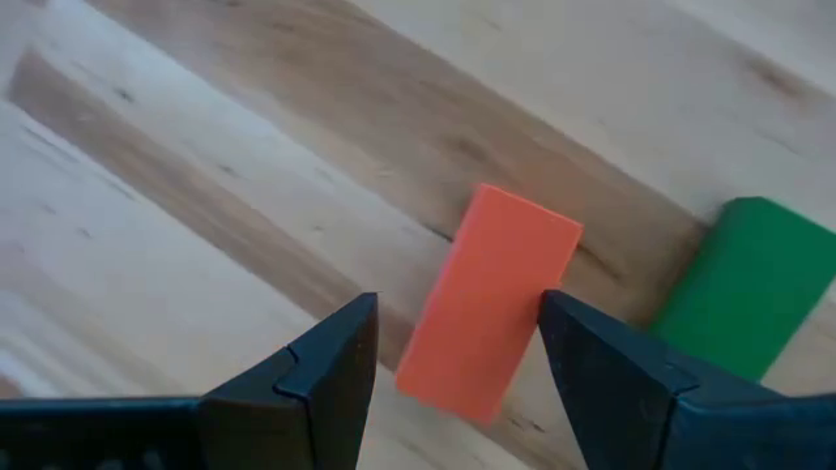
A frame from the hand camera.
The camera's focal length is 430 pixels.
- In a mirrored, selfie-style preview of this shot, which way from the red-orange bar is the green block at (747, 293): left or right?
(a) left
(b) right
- a
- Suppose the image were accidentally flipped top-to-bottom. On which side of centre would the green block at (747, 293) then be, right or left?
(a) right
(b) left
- a
